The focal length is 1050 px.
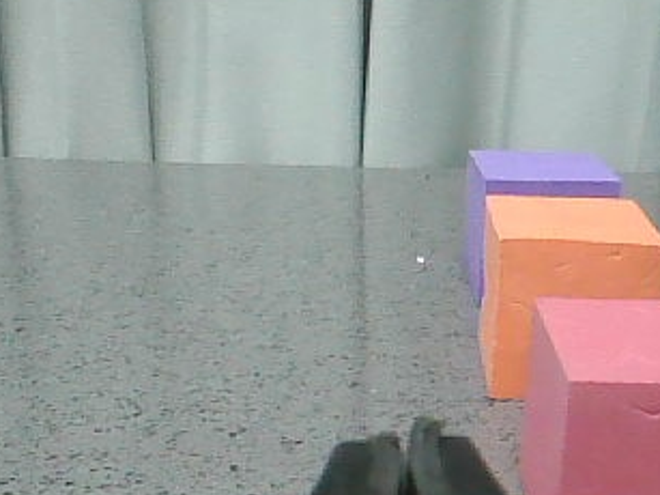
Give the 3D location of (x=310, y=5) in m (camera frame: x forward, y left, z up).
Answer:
(0.714, 0.013, 0.162)

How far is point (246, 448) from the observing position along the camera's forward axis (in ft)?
1.151

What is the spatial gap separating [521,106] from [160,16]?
25.5 cm

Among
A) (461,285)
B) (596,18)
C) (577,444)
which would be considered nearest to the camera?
(577,444)

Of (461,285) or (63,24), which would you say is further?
(63,24)

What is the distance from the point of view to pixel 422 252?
55.3cm

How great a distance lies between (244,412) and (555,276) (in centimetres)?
12.0

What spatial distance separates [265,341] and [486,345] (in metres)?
0.093

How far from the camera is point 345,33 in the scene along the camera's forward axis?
2.352ft

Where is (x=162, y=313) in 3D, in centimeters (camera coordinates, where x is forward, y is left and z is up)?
(47.0, 7.4, -2.9)

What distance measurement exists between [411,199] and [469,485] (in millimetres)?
556

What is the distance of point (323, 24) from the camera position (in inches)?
28.21

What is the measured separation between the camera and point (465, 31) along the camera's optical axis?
0.730 metres

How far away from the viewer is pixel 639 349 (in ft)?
0.909

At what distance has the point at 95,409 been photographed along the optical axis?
379 mm

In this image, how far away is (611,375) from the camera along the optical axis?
261mm

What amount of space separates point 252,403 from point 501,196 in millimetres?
129

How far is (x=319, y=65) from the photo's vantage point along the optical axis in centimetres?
72.5

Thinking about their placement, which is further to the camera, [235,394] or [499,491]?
[235,394]

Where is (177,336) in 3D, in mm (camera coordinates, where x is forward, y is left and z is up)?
(444, 63, -37)

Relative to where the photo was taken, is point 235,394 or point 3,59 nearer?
point 235,394

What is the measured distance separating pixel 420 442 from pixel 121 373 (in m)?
0.307

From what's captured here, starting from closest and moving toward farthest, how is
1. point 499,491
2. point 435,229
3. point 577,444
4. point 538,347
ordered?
point 499,491 < point 577,444 < point 538,347 < point 435,229
